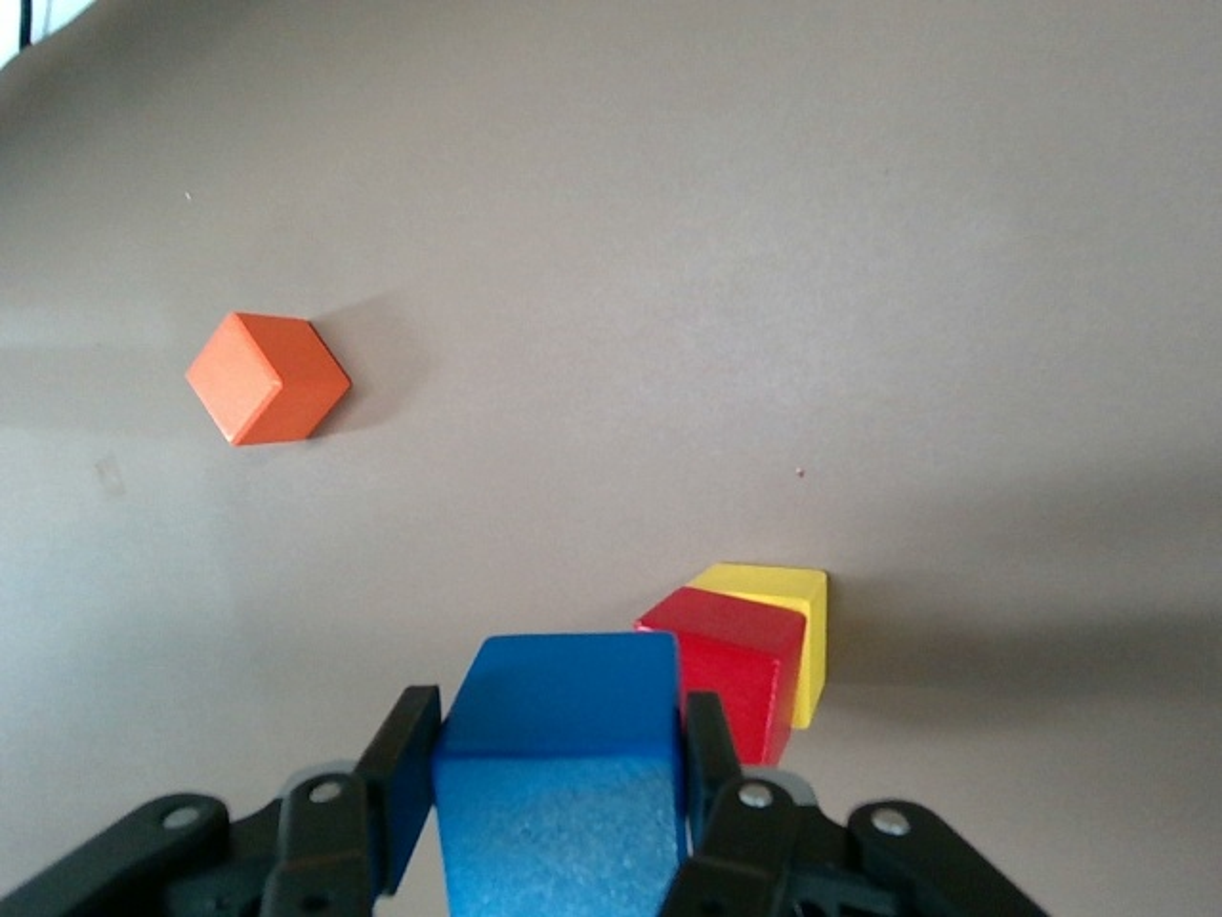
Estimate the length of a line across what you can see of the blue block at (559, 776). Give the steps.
Actual span ≈ 4.6 cm
Edge pixels: (434, 780), (680, 773)
Span in the image = √((680 − 434)² + (780 − 773)²) = 246 px
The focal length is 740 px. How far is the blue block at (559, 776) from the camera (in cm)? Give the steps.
Distance = focal length × actual span / span in the image = 740 × 4.6 / 246 = 13.8 cm
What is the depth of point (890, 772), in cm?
30.8
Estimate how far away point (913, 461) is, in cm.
29.3
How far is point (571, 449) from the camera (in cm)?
35.4
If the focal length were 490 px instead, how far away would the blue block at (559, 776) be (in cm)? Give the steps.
Distance = focal length × actual span / span in the image = 490 × 4.6 / 246 = 9.2 cm
